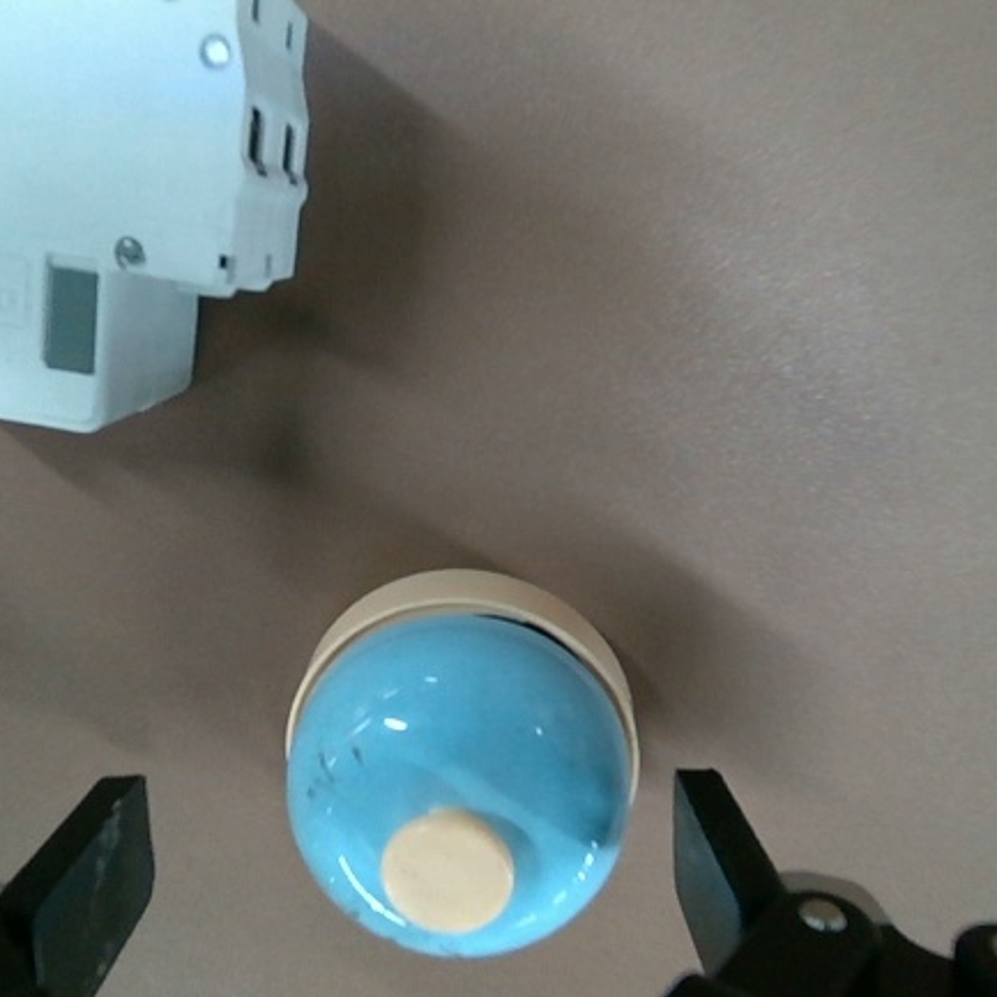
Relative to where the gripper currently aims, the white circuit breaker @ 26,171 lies 4.8 cm left and 10.3 cm up.
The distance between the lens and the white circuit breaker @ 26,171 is 11.6 cm.
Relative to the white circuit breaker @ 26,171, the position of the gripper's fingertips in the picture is lower.
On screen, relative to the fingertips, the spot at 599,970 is lower.
